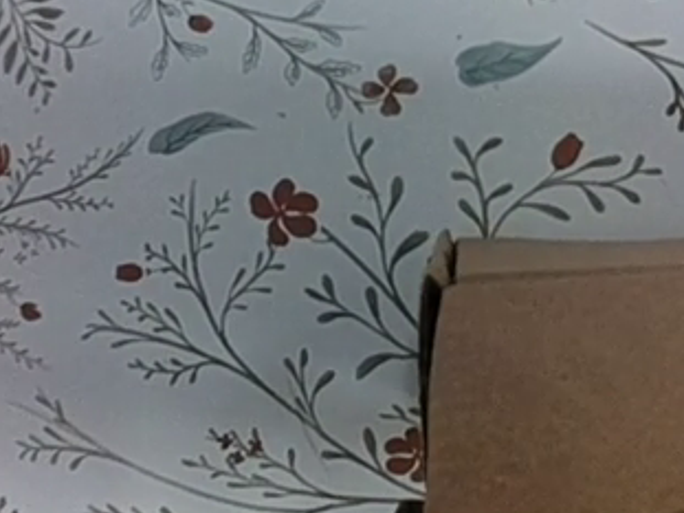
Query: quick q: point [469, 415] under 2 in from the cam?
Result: no
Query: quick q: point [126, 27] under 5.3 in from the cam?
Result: no
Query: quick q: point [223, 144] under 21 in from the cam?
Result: yes
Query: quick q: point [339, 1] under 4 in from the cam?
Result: no
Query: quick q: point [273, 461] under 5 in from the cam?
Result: no
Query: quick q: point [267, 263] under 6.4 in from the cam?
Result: no
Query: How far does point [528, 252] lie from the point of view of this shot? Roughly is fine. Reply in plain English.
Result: 8 in.
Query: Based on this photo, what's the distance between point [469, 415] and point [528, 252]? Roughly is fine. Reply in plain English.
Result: It comes to 4 in.
